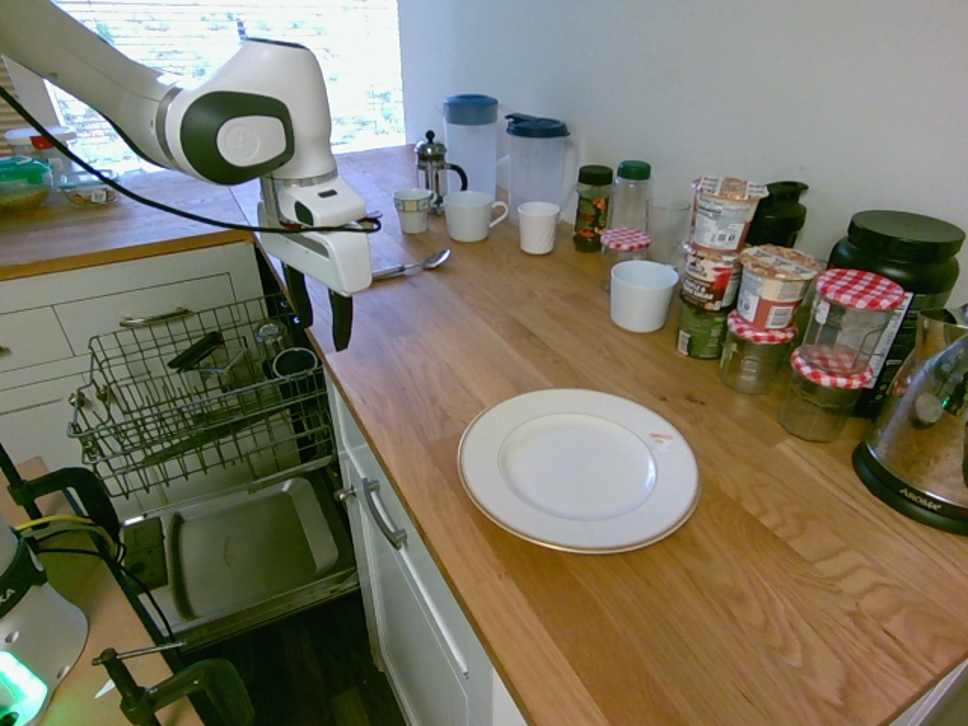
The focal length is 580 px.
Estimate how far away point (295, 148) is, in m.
0.595
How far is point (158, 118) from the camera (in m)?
0.546
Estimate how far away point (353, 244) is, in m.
0.639
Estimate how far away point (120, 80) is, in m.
0.561
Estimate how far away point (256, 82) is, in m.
0.556
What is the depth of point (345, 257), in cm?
63.6
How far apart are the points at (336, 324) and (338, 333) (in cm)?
1.3
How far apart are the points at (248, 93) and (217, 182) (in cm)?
8.9
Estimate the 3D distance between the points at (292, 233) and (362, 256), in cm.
11.2
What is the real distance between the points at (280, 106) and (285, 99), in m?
0.018
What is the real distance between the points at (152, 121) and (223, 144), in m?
0.084
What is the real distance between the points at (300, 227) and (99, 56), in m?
0.233
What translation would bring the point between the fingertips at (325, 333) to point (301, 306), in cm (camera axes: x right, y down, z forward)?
-3.3, -3.7, 0.3
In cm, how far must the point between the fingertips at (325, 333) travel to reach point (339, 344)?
5.0
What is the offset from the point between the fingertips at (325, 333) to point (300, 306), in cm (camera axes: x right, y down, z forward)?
-3.5, -3.7, 0.2
